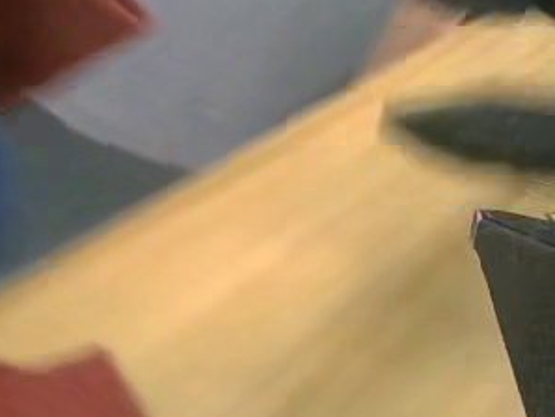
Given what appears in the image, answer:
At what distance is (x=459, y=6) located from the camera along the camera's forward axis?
0.247m

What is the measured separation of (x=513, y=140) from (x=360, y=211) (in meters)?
0.201

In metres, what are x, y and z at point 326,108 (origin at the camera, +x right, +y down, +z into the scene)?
(0.028, -0.060, 0.443)

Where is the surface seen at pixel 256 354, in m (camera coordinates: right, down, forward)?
(-0.011, 0.064, 0.328)

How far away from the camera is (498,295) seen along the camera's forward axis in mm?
107

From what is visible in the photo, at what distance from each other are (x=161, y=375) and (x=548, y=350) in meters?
0.236

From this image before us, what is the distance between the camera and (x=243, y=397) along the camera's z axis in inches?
12.32

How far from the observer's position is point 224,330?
33.1 cm

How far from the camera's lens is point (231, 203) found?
14.81 inches

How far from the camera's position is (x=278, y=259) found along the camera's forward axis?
36.3 cm

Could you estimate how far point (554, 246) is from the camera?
9.1 centimetres

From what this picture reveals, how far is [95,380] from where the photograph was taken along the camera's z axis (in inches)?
11.85

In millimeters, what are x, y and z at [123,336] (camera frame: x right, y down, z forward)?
(-67, 55, 316)

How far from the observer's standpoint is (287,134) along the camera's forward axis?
41.9 cm

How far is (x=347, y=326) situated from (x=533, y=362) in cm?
25.6
